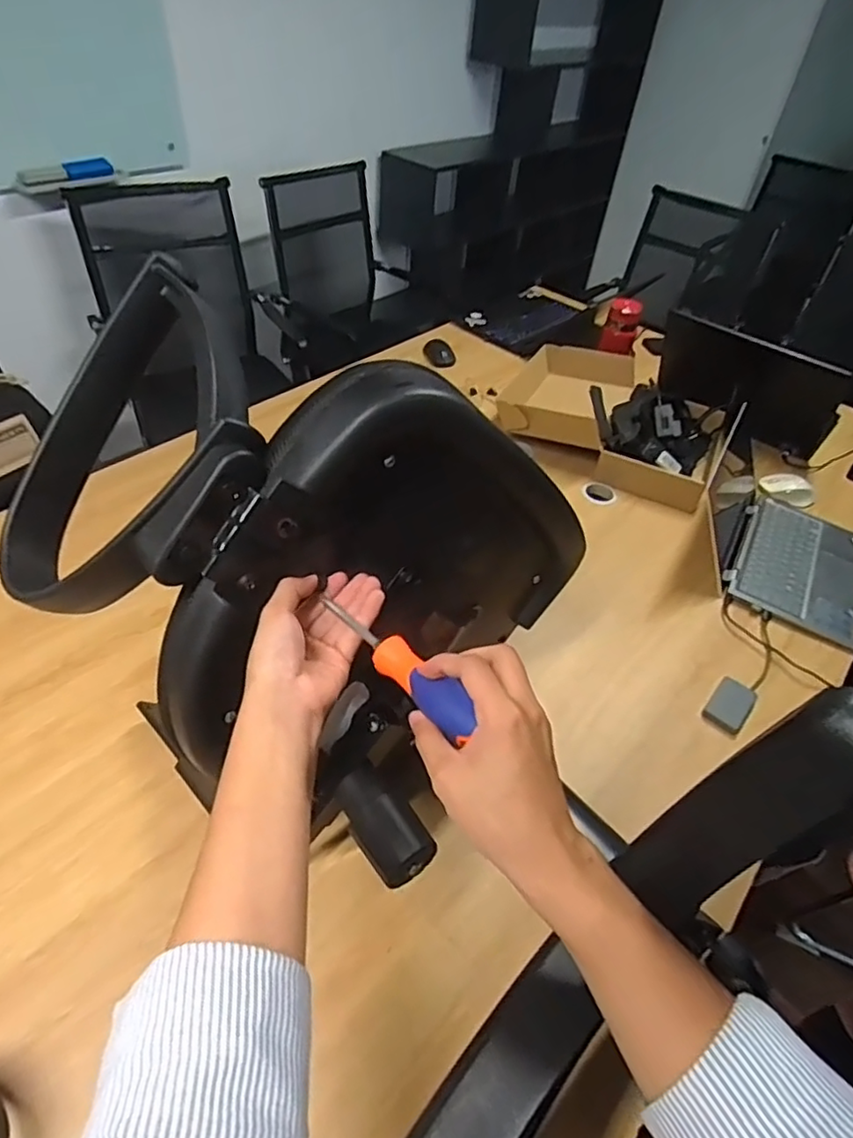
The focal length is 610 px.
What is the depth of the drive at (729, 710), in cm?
86.6
